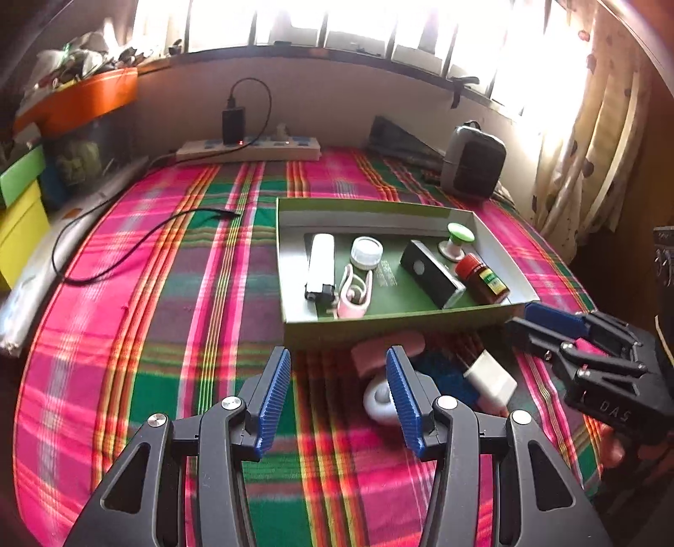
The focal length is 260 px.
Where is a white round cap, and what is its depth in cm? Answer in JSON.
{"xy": [366, 251], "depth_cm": 22.5}
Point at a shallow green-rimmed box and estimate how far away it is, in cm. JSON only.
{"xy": [399, 306], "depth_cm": 21.0}
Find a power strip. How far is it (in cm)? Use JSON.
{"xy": [295, 149], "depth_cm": 39.4}
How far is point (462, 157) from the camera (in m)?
0.358
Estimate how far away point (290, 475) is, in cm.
11.5
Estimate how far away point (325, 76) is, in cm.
38.8
